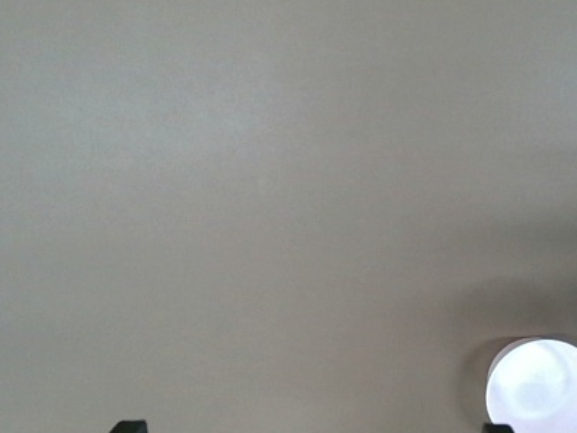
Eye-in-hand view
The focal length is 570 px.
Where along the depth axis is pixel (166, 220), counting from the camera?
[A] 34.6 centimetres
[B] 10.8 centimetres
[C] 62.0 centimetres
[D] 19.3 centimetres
[C] 62.0 centimetres
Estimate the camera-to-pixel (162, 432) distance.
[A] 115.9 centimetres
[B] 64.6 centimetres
[B] 64.6 centimetres
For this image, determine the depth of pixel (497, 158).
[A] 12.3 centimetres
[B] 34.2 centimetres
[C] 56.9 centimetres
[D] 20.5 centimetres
[C] 56.9 centimetres
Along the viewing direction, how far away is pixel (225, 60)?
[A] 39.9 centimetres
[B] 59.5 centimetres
[B] 59.5 centimetres
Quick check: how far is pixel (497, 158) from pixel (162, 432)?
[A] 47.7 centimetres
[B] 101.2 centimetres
[A] 47.7 centimetres
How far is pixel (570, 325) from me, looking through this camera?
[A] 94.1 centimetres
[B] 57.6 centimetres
[B] 57.6 centimetres
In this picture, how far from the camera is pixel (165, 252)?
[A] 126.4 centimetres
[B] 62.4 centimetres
[B] 62.4 centimetres
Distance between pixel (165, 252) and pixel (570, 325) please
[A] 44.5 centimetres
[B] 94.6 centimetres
[A] 44.5 centimetres
